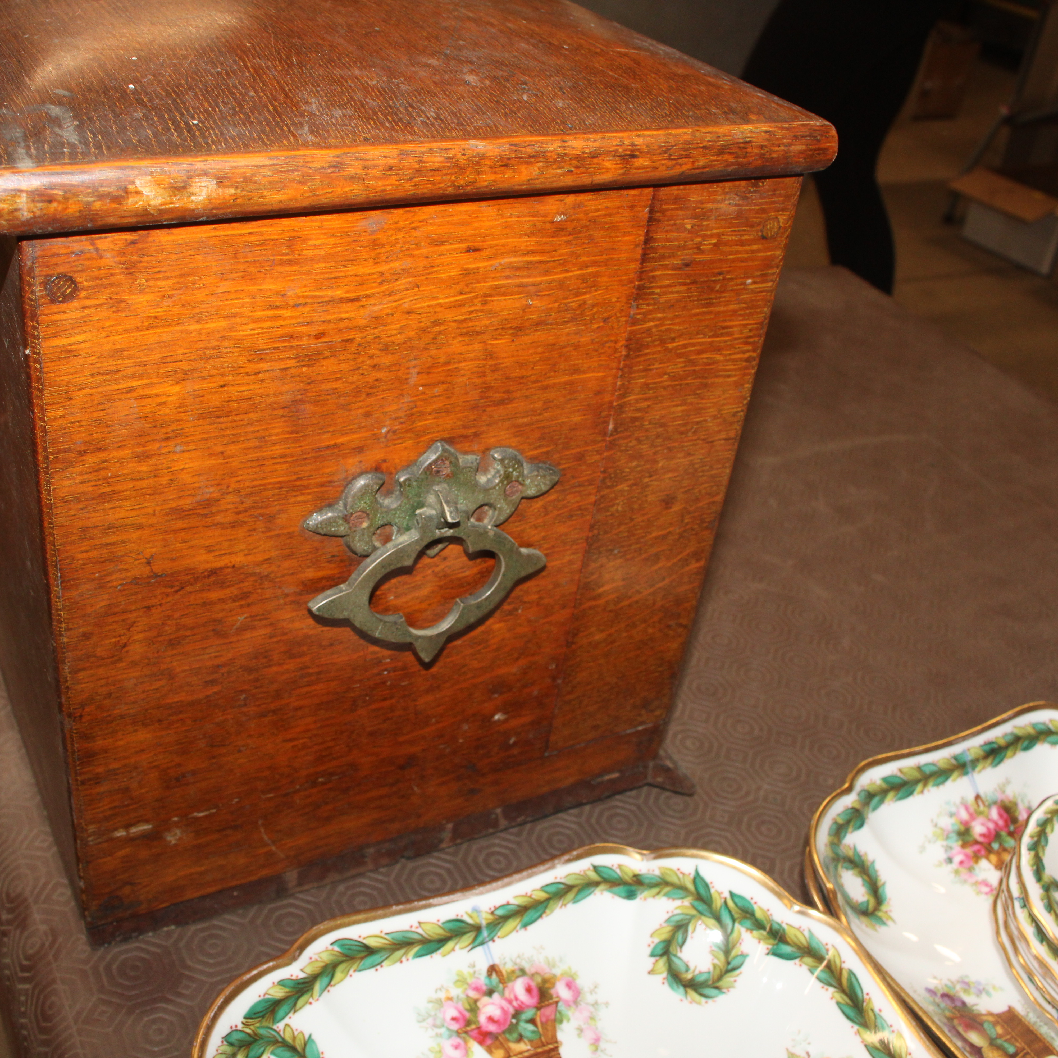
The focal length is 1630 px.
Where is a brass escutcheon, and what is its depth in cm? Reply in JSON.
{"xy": [427, 530], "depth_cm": 70.9}
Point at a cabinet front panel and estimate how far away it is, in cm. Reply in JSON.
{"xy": [237, 481], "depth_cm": 66.6}
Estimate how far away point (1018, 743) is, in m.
0.866
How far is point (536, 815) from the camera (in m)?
0.890
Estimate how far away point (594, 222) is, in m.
0.676
